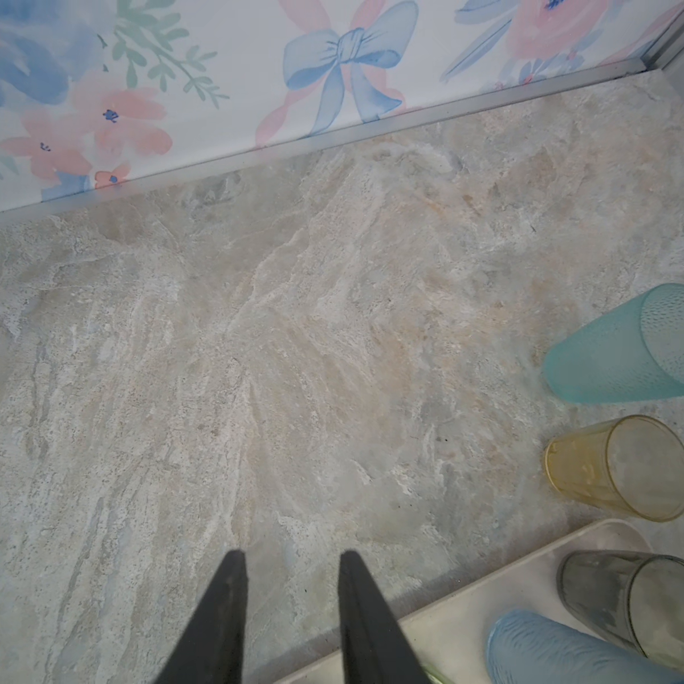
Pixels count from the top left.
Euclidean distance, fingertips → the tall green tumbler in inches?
13.3
